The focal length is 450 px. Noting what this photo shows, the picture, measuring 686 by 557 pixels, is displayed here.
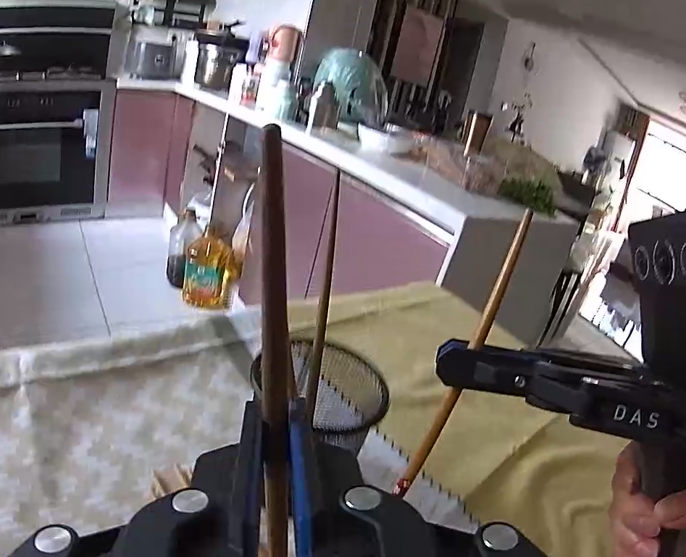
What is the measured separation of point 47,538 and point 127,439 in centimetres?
26.6

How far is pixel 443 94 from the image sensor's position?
2.781m

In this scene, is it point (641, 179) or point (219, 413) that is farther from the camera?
point (641, 179)

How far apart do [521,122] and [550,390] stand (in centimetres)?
521.9

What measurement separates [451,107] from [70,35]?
8.191 feet

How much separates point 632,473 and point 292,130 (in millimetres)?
1234

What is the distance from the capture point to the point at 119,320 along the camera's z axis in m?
1.516

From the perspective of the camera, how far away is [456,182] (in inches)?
42.70

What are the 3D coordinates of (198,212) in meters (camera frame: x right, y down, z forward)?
(-0.653, -0.306, 1.945)

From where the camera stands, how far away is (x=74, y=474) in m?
0.242

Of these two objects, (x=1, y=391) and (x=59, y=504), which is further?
(x=1, y=391)

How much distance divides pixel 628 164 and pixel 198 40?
631.8 cm

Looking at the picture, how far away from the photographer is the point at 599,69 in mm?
4713

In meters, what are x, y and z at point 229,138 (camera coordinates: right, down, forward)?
(-0.447, -0.577, 1.722)

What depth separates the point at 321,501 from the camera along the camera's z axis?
79mm

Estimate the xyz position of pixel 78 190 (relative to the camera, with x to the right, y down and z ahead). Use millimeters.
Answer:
(-1382, -487, 2038)

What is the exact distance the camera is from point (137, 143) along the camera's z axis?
212.2cm

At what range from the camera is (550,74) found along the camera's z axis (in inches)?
178.43

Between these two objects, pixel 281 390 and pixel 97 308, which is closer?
pixel 281 390

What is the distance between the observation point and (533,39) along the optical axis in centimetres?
418.8

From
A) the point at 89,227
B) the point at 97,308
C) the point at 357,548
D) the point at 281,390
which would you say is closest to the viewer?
the point at 357,548

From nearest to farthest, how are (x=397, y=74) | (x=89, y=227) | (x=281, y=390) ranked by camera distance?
1. (x=281, y=390)
2. (x=89, y=227)
3. (x=397, y=74)

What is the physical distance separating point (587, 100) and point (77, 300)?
6.293 meters
